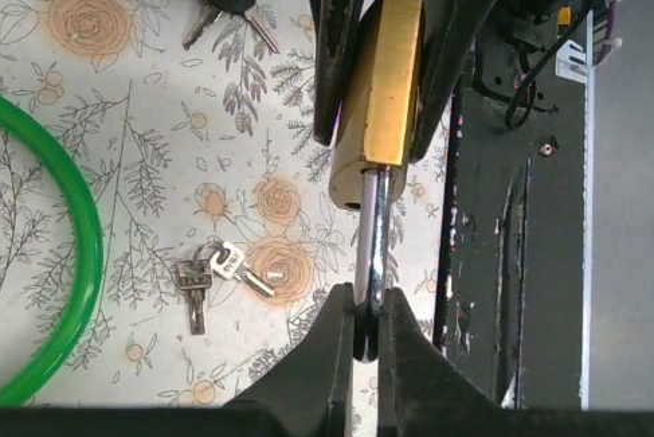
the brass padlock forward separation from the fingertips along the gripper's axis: 1.5 centimetres.
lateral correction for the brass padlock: Right: 0.3 centimetres.
